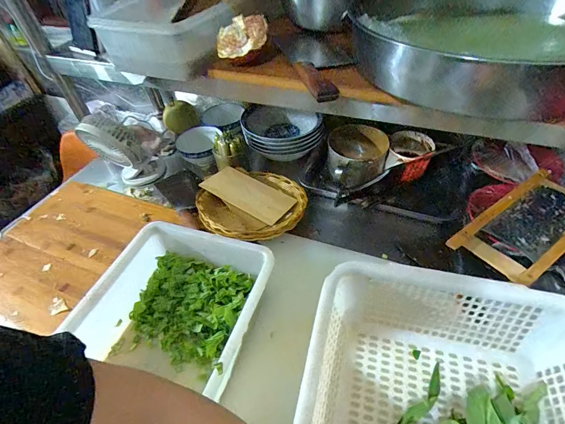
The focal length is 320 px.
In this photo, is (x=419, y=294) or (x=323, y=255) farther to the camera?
(x=323, y=255)

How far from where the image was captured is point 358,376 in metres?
0.47

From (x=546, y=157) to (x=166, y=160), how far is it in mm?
912

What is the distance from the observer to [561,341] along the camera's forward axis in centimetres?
41.3

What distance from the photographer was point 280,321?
0.55 m

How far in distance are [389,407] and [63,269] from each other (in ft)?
2.13

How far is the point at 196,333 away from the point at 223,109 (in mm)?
726

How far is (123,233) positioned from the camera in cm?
71.9

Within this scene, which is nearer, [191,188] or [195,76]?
[195,76]

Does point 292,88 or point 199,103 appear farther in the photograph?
point 199,103

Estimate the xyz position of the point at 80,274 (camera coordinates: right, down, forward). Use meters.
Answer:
(-0.407, 0.127, 0.642)

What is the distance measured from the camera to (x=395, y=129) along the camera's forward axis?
2.545ft

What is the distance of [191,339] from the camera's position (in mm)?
507

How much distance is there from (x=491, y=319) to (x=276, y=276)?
0.34 meters

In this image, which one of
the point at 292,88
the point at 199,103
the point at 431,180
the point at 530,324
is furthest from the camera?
the point at 199,103

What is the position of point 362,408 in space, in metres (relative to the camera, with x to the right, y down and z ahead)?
(0.109, 0.270, 0.437)

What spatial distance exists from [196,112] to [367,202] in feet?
2.15

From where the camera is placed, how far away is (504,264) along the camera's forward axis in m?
0.52

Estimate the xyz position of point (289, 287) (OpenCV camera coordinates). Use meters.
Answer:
(0.014, 0.141, 0.593)

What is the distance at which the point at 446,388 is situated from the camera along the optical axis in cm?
44.6

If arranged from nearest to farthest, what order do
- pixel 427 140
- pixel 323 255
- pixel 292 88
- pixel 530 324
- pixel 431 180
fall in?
pixel 530 324 < pixel 292 88 < pixel 323 255 < pixel 431 180 < pixel 427 140

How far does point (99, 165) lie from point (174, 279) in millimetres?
557

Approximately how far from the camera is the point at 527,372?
0.45 metres
